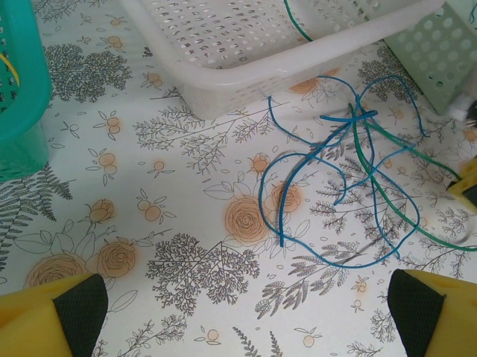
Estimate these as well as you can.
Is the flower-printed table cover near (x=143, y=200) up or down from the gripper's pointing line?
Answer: down
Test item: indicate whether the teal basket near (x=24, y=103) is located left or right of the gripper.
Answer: left
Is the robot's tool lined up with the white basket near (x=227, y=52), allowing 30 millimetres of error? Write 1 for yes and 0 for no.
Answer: 0
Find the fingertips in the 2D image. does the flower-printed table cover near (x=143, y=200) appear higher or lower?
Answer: higher
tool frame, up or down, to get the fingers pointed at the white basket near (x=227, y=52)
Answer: up
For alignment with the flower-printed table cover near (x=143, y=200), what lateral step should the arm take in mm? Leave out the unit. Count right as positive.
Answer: -82
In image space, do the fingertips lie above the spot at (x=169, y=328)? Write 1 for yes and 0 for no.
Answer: 1
